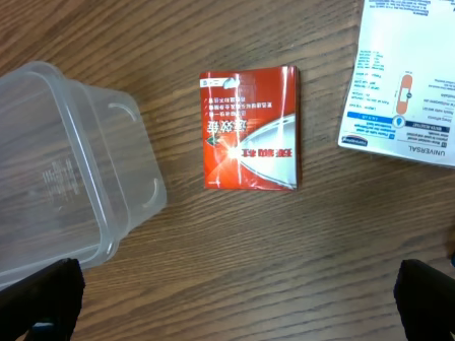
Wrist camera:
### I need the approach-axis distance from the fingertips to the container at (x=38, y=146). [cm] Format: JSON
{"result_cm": 23}

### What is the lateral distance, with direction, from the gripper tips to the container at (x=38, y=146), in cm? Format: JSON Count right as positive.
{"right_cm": -20}

